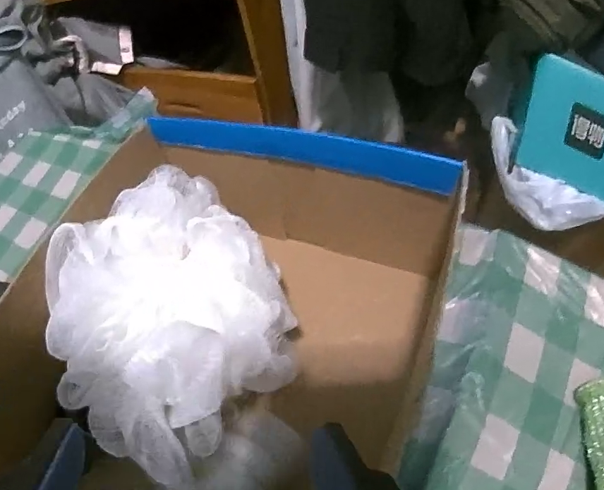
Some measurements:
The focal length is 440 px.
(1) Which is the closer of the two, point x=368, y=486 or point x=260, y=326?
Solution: point x=368, y=486
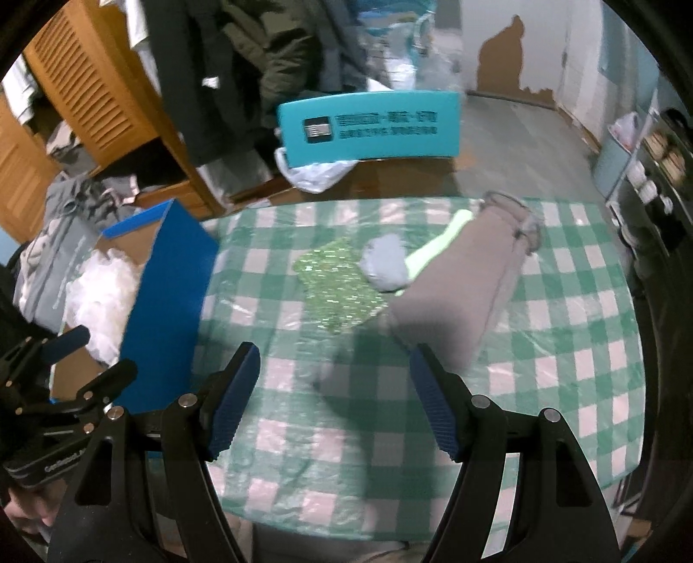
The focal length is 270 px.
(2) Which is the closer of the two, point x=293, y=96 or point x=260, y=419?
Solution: point x=260, y=419
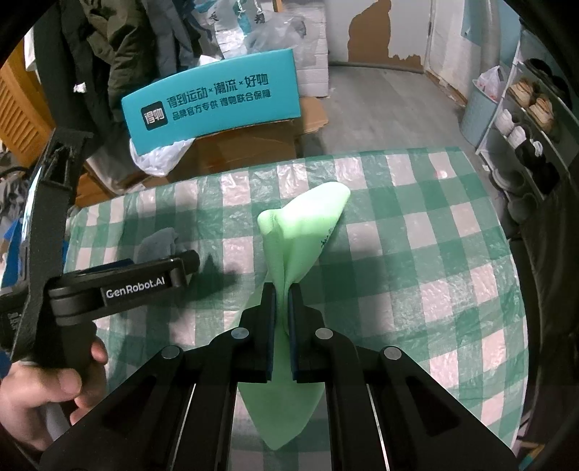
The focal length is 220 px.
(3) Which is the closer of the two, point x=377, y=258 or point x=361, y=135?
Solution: point x=377, y=258
